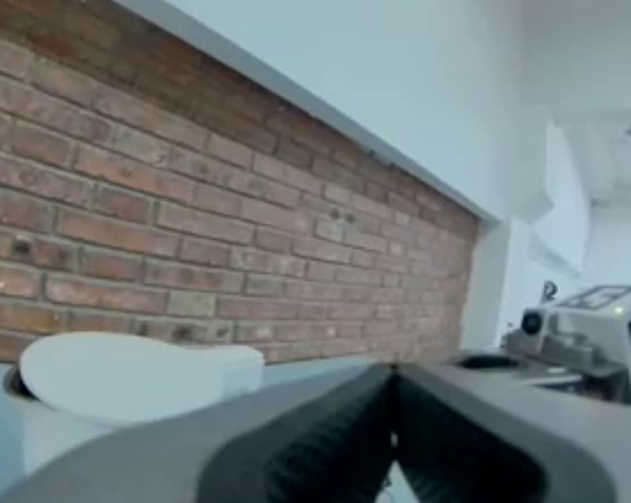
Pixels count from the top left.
How far from the camera would you say the spot at pixel x=565, y=314 is?
Answer: 0.20m
What distance is there between the spot at pixel x=408, y=307 and the spot at pixel x=565, y=314?
Answer: 1.18m
quick check: the spot at pixel x=408, y=307 or the spot at pixel x=261, y=140 closer to cam?
Answer: the spot at pixel x=261, y=140
Need the camera-distance difference: the spot at pixel x=609, y=241 minus the spot at pixel x=456, y=296.
Answer: 3.13m
The spot at pixel x=472, y=35 to the spot at pixel x=261, y=140, how far?
Answer: 1.09m
Let me know the depth of the spot at pixel x=433, y=350.
Answer: 1.57m
